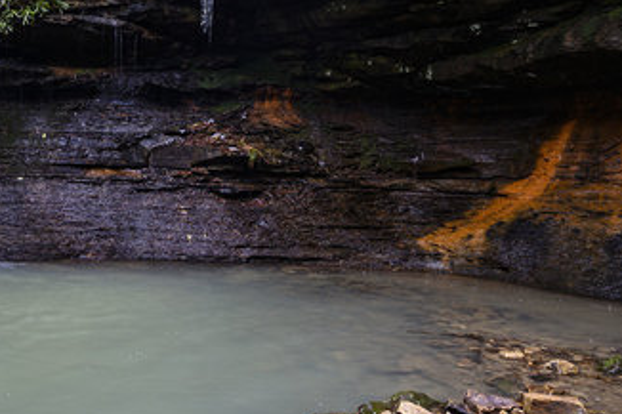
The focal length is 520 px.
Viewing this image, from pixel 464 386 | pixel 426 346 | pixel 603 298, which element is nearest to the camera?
pixel 464 386

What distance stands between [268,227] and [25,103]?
6.44 m

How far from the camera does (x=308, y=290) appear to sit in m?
8.09

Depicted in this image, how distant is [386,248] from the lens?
10552 mm

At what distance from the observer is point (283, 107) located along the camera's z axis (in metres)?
12.0

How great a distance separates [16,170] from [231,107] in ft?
16.1

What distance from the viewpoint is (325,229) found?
10748mm

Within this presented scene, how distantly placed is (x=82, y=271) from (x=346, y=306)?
4.45 metres

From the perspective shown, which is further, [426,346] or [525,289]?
[525,289]

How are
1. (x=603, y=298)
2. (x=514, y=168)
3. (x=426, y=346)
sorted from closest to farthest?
(x=426, y=346)
(x=603, y=298)
(x=514, y=168)

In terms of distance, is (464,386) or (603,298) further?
(603,298)

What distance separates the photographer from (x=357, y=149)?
11.6 m

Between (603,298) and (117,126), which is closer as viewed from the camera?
(603,298)

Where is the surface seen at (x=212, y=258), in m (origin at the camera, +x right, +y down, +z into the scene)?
(-2.00, 1.01, 9.88)

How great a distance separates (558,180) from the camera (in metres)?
10.6

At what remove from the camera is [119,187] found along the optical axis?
10.3 metres

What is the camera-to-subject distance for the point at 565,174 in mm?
10634

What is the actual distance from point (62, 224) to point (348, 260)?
5573 mm

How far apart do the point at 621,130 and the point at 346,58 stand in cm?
471

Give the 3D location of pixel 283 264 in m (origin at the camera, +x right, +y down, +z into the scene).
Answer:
(-0.68, 1.13, 10.10)

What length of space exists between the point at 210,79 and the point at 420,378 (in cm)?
901

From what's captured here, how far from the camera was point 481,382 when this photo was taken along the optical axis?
4802mm

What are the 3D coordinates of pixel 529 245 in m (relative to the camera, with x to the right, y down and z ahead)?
(3.30, 0.73, 10.06)
